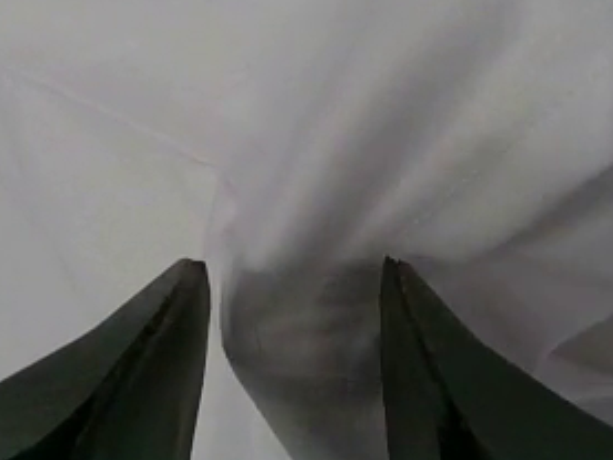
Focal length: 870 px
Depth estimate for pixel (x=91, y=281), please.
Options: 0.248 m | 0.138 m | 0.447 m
0.248 m
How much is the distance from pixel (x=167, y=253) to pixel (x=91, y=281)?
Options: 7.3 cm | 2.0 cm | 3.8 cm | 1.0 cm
3.8 cm
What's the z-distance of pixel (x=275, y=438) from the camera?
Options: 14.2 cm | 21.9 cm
21.9 cm
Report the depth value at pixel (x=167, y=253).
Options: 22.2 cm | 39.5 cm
22.2 cm
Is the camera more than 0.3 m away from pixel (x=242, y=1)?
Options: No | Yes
No
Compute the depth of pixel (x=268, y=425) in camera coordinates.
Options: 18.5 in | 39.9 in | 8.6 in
8.6 in
